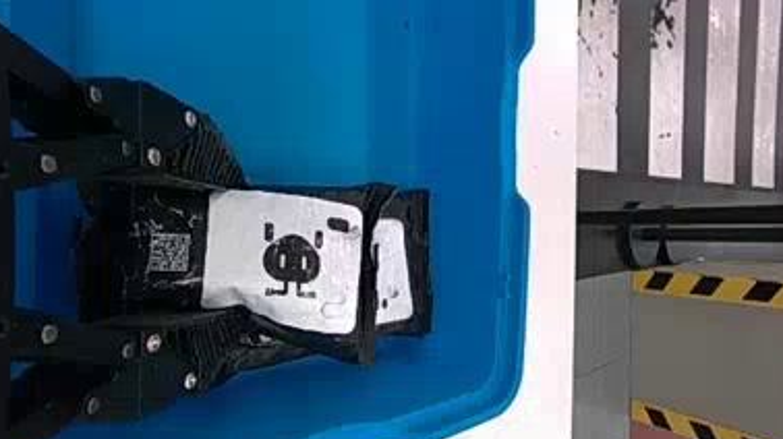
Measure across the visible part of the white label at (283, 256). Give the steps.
Physical size ≈ 5.1 cm
Edge pixels: (278, 322), (288, 194)
Apparent size = √((288 − 278)² + (322 − 194)²) = 128 px
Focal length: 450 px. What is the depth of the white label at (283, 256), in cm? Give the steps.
Distance from the camera = focal length × physical size / apparent size = 450 × 5.1 / 128 = 17.9 cm
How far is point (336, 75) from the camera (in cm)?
25.5
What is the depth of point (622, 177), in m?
2.000
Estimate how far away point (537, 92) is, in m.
0.375
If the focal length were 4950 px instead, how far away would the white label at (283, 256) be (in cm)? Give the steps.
Distance from the camera = focal length × physical size / apparent size = 4950 × 5.1 / 128 = 197.2 cm
